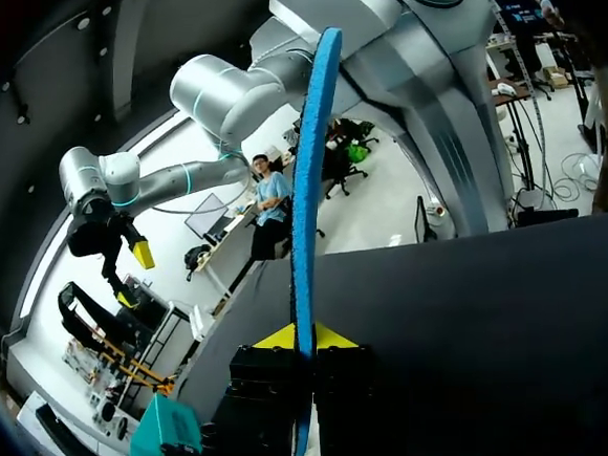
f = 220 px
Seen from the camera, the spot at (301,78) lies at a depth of 0.385 m.
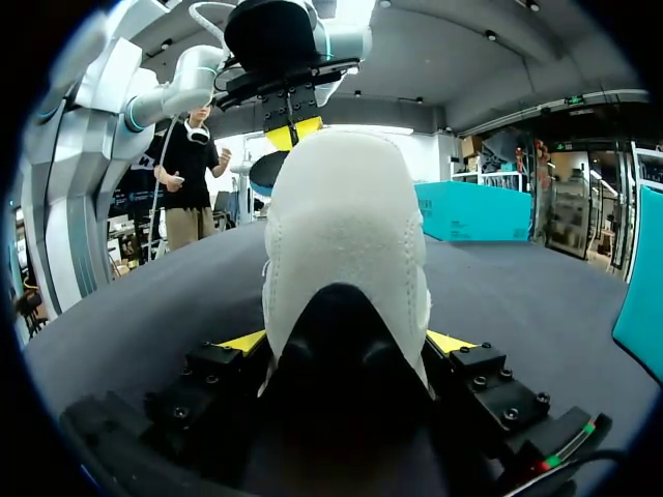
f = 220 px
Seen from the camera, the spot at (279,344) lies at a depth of 0.077 m.
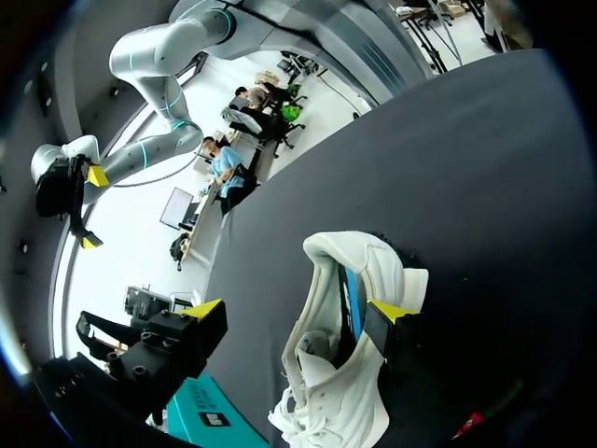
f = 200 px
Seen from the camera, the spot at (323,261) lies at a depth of 0.162 m.
